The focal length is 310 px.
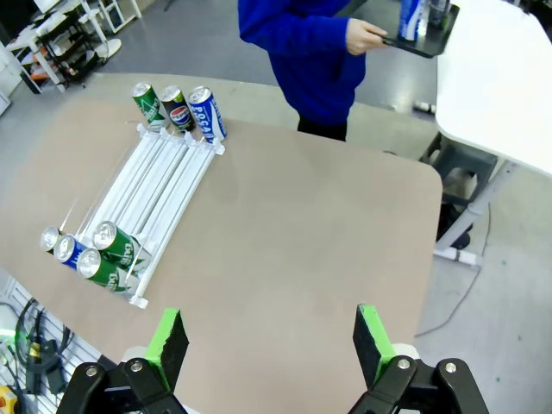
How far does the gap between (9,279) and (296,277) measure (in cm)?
98.2

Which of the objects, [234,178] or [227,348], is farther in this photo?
[234,178]

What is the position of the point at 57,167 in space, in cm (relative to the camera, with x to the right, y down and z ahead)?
(-63.1, -13.2, 74.2)

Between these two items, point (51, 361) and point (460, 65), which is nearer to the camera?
point (51, 361)

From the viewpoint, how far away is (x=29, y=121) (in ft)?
7.667

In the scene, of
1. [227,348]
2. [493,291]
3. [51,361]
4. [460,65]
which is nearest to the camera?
[227,348]

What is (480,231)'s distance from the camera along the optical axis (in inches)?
53.18

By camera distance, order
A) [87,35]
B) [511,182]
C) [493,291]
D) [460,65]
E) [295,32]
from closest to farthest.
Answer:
[295,32]
[460,65]
[493,291]
[511,182]
[87,35]

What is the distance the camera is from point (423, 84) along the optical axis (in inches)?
75.33

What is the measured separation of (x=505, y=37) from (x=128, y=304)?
1.465 metres

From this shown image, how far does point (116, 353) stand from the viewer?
19.83 inches

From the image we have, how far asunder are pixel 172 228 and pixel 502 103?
899 millimetres

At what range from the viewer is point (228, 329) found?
0.508 m

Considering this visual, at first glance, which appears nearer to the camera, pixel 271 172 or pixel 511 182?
pixel 271 172

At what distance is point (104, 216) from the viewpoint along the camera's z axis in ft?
2.081

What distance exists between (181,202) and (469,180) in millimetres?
1487

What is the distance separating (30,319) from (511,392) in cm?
191.7

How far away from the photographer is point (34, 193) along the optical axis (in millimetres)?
716

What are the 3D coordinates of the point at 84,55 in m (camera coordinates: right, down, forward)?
(-1.947, -1.599, 2.459)

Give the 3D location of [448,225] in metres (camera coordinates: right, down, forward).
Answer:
(0.796, 0.055, 1.298)

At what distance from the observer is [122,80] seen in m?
2.304

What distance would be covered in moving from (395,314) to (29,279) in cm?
82.3

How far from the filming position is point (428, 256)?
524 millimetres
